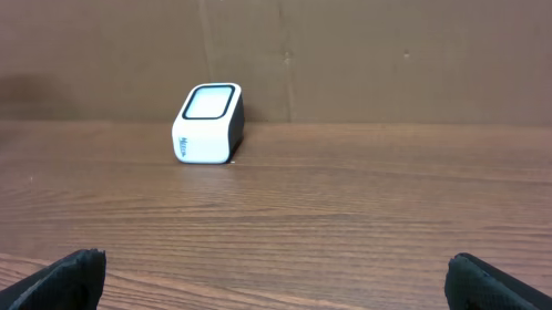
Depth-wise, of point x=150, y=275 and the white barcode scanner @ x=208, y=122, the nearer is point x=150, y=275.
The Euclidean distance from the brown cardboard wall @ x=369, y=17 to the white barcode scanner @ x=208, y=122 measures 28.8 centimetres.
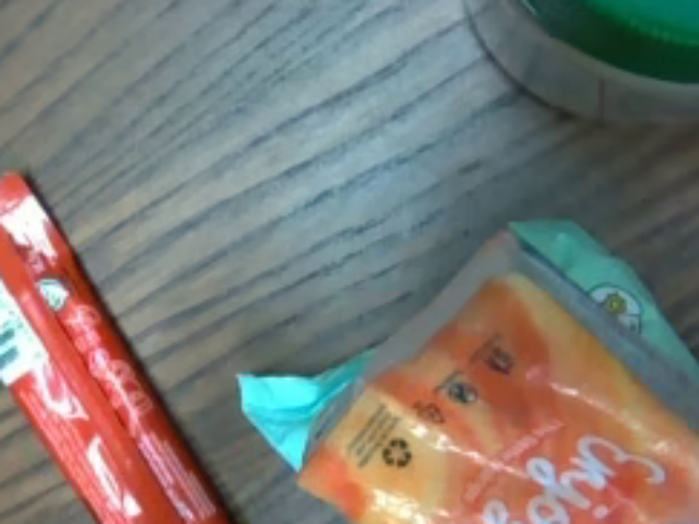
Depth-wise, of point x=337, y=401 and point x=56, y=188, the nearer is point x=337, y=401.
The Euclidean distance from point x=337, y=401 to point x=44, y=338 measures 8.0 centimetres.
